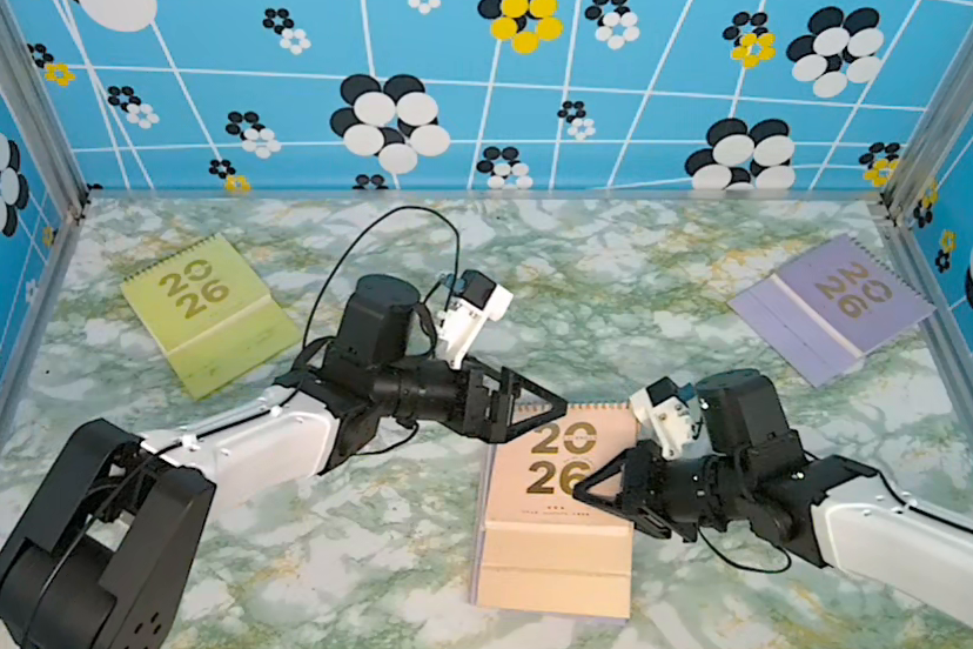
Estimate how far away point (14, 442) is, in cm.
98.9
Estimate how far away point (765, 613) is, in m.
0.865
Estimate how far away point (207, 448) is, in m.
0.548
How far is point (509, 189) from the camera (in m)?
1.275
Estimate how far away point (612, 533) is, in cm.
81.1
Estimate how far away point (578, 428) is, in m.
0.897
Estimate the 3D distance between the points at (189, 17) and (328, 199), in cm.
31.0
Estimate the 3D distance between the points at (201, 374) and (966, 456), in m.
0.887
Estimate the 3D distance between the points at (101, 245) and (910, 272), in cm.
109.9
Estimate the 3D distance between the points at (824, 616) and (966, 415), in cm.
33.8
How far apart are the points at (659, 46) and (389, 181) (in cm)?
41.6
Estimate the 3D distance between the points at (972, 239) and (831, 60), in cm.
29.7
